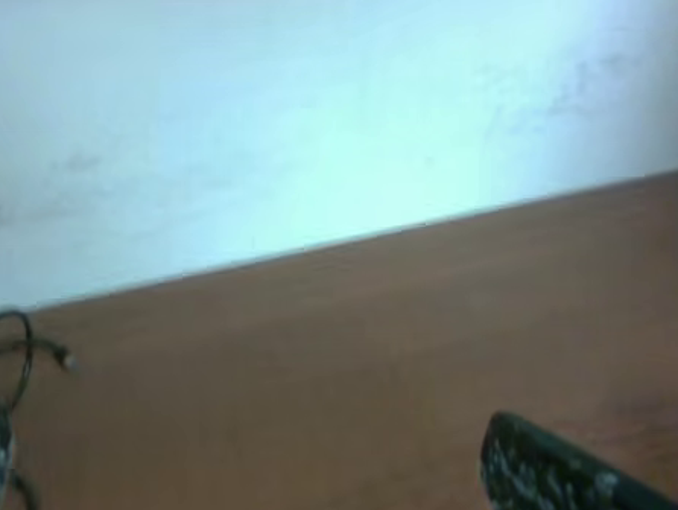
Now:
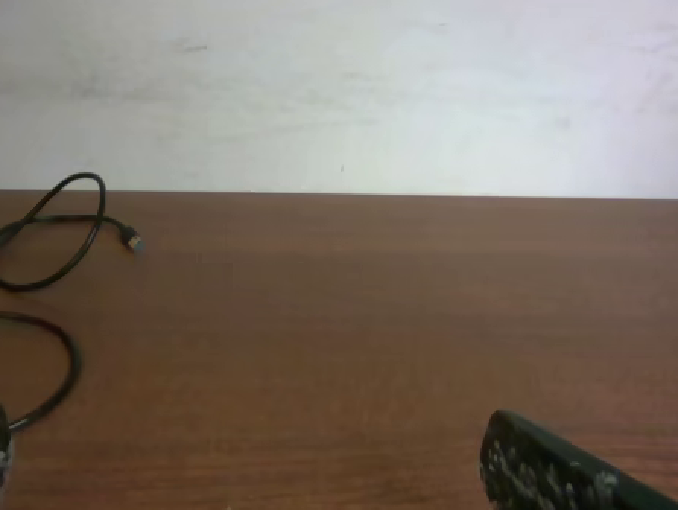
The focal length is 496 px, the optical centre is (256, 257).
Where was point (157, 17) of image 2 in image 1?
[47, 144]
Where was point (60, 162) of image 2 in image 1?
out of view
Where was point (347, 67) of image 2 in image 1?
[232, 151]
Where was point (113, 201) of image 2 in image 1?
[42, 320]
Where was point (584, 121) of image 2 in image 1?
[447, 151]
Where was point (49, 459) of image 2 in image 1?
out of view
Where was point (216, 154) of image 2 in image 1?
[131, 251]
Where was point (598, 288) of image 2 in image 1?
[485, 304]
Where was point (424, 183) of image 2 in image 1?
[327, 233]
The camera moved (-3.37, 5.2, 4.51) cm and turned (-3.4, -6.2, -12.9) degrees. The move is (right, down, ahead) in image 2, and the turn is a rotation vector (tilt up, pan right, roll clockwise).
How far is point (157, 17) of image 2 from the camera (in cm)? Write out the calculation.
Match in image 1: (47, 144)
Lens distortion: small
With the camera's turn undone = (47, 144) rotated by (3.4, 6.2, 12.9) degrees = (137, 80)
Shift in y = 80 - 17 = 63 px
Pixels from centre = 80 - 257 = -177 px
Depth = (focal length * move down - pixels from centre * move ahead) / shift = (496 * 5.2 - (-177) * 4.51) / 63 = (2579.2 - (-798.27)) / 63 = 3377.47 / 63 = 53.6 cm
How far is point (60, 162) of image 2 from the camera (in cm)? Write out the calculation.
Match in image 1: out of view, so can't triangulate
Depth: about 60.9 cm
